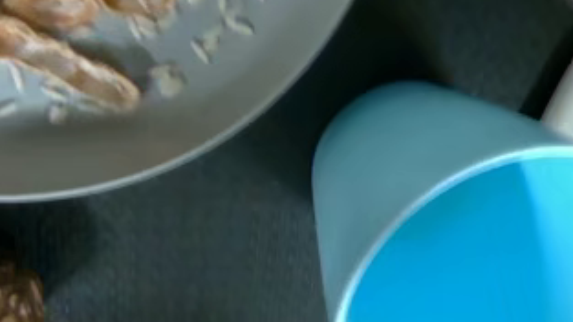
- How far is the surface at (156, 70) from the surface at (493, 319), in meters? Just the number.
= 0.112
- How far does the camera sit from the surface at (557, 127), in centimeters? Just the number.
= 18.7
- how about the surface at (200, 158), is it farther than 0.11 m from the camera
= Yes
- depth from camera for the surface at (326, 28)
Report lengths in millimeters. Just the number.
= 153
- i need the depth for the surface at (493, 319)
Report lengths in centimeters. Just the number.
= 14.9
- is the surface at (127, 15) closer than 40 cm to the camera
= Yes
